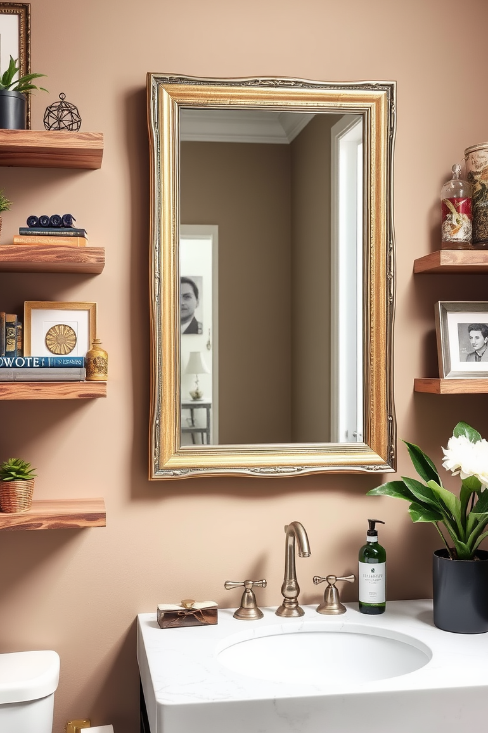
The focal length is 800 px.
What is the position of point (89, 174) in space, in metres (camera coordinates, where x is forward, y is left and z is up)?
(1.92, 0.37, 0.46)

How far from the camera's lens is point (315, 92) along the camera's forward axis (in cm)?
197

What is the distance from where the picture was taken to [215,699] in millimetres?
1432

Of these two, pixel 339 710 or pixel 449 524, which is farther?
pixel 449 524

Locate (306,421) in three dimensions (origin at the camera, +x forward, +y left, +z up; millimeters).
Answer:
(1989, -156, -139)

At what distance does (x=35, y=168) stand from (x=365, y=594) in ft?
4.25

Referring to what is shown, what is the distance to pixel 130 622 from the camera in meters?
1.95

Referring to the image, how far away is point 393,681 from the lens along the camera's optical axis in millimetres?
1514

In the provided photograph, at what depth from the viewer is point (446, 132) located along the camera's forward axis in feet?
6.79

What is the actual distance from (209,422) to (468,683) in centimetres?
82

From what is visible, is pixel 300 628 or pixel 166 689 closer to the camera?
pixel 166 689

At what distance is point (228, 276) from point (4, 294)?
1.76ft

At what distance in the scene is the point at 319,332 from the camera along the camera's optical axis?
201 cm

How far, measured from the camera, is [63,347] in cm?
187

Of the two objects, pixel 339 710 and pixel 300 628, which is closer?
pixel 339 710

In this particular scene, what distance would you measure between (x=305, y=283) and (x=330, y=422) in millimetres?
354

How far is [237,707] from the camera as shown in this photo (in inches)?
56.2

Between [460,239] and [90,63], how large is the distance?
985mm

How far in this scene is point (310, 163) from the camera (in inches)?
78.1

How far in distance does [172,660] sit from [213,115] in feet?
4.14

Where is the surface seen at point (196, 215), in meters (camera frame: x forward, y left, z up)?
(1.93, 0.11, 0.36)
